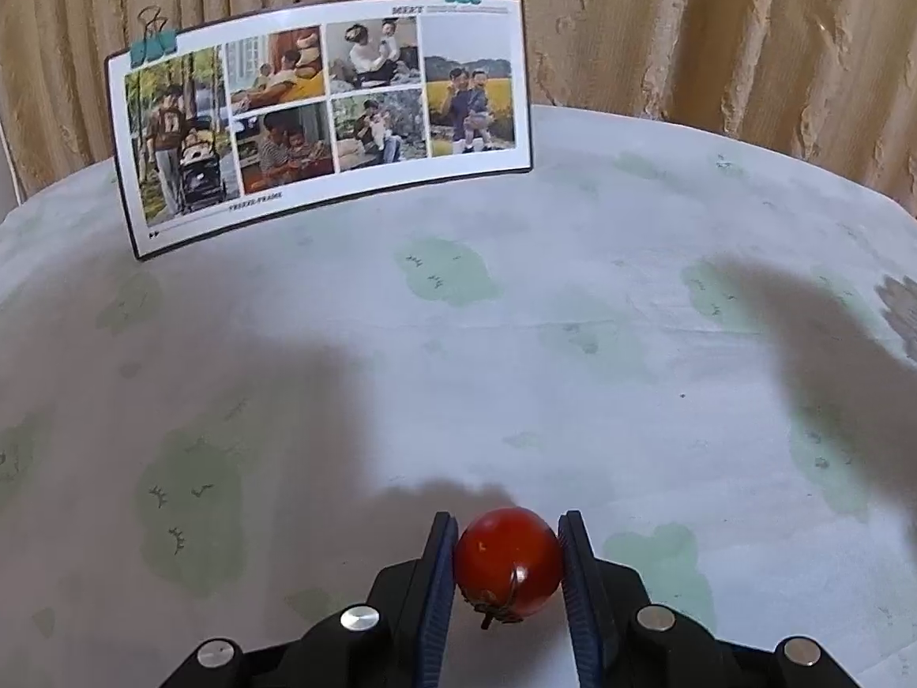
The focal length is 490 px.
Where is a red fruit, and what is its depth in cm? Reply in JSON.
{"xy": [505, 552], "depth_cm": 10.3}
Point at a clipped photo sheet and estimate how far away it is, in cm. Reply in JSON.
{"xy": [282, 110], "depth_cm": 24.2}
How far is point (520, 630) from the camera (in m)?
0.13
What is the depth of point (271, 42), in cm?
21.4
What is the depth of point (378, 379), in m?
0.19
